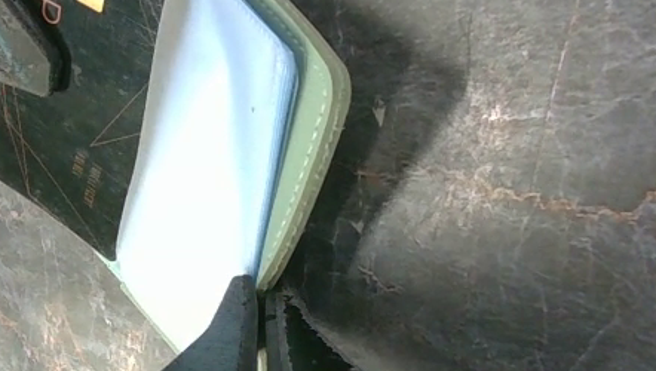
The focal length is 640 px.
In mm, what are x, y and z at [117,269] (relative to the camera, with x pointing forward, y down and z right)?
(183, 25, -62)

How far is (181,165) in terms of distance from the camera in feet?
0.520

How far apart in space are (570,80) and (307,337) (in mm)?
59

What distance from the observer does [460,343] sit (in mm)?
126

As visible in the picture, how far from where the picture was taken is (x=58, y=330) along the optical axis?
0.723 ft

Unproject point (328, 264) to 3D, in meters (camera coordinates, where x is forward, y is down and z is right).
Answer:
(0.143, 0.018, 0.000)

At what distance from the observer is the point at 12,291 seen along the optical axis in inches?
9.42

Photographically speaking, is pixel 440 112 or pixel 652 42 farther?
pixel 440 112

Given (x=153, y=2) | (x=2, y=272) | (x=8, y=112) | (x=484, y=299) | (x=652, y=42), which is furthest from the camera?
(x=2, y=272)

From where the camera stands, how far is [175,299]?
0.168 m

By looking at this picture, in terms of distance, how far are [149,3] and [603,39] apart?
10.3 cm

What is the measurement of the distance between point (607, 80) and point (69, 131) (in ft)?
0.458

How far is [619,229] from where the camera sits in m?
0.107

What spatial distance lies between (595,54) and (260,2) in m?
0.067

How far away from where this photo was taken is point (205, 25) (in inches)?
5.79

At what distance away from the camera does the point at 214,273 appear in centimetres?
15.6

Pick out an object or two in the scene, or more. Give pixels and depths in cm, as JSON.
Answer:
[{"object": "black credit card", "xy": [83, 80], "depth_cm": 17.1}]

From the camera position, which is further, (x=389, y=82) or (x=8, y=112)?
(x=8, y=112)
